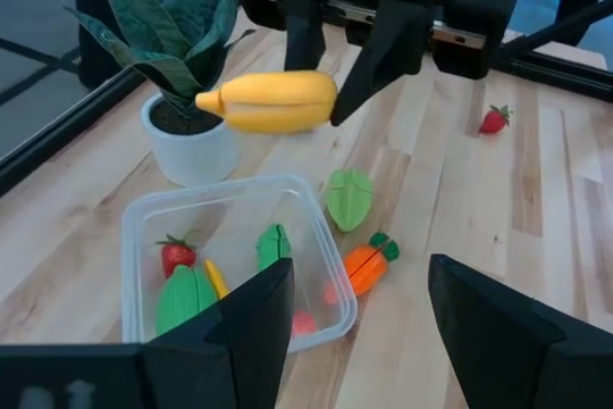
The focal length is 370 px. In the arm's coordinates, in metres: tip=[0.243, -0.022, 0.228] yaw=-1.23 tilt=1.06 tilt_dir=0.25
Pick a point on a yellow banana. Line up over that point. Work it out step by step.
Yellow banana: pixel (268, 102)
Going straight down, the gripper lands: below the picture
Offset right in the picture ≈ -0.037 m
Offset up in the picture ≈ 0.102 m
Picture right, in the arm's axes = (cos(yaw), sin(yaw)) = (cos(-1.23), sin(-1.23)) = (0.334, -0.942)
Picture up, in the arm's axes = (-sin(yaw), cos(yaw)) = (0.942, 0.334)
Move = offset right · picture right + offset up · picture up = -0.037 · (0.334, -0.942) + 0.102 · (0.942, 0.334) = (0.084, 0.069) m
New position = tip + move = (0.243, -0.022) + (0.084, 0.069) = (0.327, 0.047) m
Distance to move = √(0.084² + 0.069²) = 0.109 m
Lined up before the move (within 0.02 m)? 0.109 ≥ 0.02, so no
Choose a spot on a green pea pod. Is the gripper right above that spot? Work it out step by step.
Green pea pod: pixel (273, 243)
Going straight down, the gripper lands: below the picture
Offset right in the picture ≈ -0.031 m
Offset up in the picture ≈ 0.149 m
Picture right, in the arm's axes = (cos(yaw), sin(yaw)) = (cos(-1.23), sin(-1.23)) = (0.334, -0.942)
Picture up, in the arm's axes = (-sin(yaw), cos(yaw)) = (0.942, 0.334)
Move = offset right · picture right + offset up · picture up = -0.031 · (0.334, -0.942) + 0.149 · (0.942, 0.334) = (0.130, 0.079) m
New position = tip + move = (0.243, -0.022) + (0.130, 0.079) = (0.373, 0.057) m
Distance to move = √(0.130² + 0.079²) = 0.152 m
Lined up (within 0.02 m)? 0.152 ≥ 0.02, so no
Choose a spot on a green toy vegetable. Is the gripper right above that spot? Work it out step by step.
Green toy vegetable: pixel (349, 199)
Going straight down, the gripper lands: below the picture
Offset right in the picture ≈ 0.045 m
Offset up in the picture ≈ 0.212 m
Picture right, in the arm's axes = (cos(yaw), sin(yaw)) = (cos(-1.23), sin(-1.23)) = (0.334, -0.942)
Picture up, in the arm's axes = (-sin(yaw), cos(yaw)) = (0.942, 0.334)
Move = offset right · picture right + offset up · picture up = 0.045 · (0.334, -0.942) + 0.212 · (0.942, 0.334) = (0.215, 0.028) m
New position = tip + move = (0.243, -0.022) + (0.215, 0.028) = (0.458, 0.006) m
Distance to move = √(0.215² + 0.028²) = 0.217 m
Lined up (within 0.02 m)? 0.217 ≥ 0.02, so no
